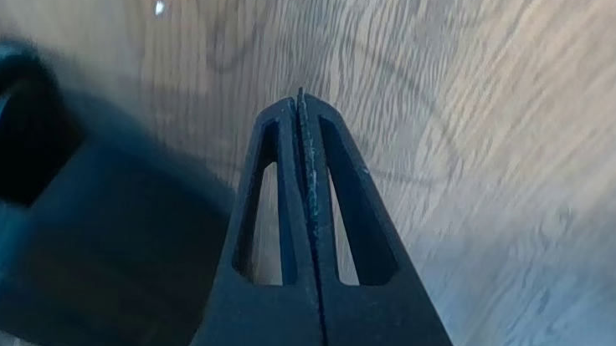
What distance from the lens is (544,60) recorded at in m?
0.379

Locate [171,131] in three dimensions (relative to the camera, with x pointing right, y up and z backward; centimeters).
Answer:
(-13.8, 4.1, -51.5)

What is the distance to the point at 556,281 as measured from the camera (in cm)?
58.5

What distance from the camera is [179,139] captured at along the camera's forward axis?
522mm

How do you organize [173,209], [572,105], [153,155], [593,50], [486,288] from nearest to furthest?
[593,50] < [572,105] < [173,209] < [153,155] < [486,288]

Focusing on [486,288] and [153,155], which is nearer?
[153,155]

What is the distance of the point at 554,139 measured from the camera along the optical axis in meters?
0.437

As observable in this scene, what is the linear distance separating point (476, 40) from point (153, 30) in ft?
0.807

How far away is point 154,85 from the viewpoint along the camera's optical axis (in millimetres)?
466

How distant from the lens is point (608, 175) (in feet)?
1.494

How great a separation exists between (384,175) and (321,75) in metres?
0.129

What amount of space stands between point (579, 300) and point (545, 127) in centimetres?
26.7

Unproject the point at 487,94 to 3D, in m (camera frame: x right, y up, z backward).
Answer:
(0.131, 0.060, -0.409)

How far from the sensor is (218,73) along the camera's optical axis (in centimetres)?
44.1

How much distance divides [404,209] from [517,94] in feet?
0.574

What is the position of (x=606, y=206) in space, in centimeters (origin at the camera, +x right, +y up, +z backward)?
(25.3, -2.8, -48.6)

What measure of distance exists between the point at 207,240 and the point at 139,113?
13.9cm

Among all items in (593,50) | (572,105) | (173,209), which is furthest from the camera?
(173,209)

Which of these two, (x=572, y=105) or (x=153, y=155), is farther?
(x=153, y=155)

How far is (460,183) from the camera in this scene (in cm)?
49.6

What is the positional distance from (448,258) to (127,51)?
1.286 ft

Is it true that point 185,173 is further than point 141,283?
Yes

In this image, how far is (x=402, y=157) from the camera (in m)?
0.484
